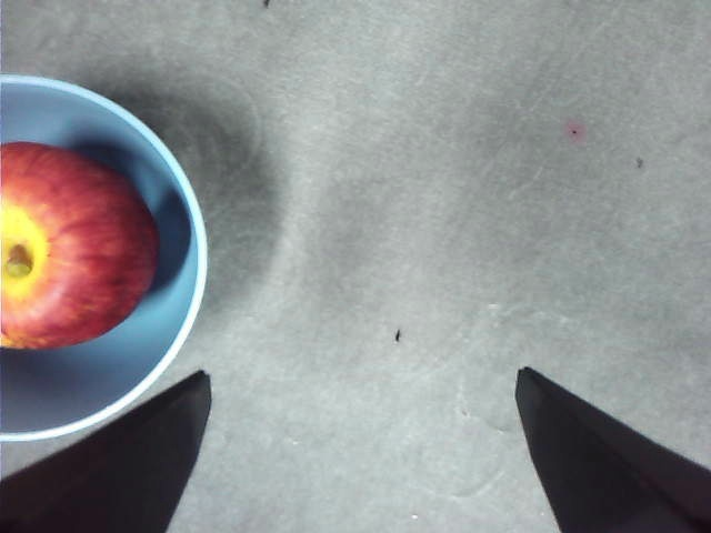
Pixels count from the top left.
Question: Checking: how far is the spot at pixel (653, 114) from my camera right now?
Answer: 25.3 centimeters

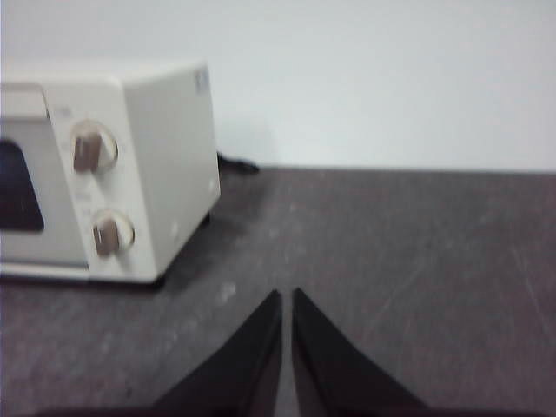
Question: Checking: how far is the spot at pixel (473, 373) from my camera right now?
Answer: 29.0 centimeters

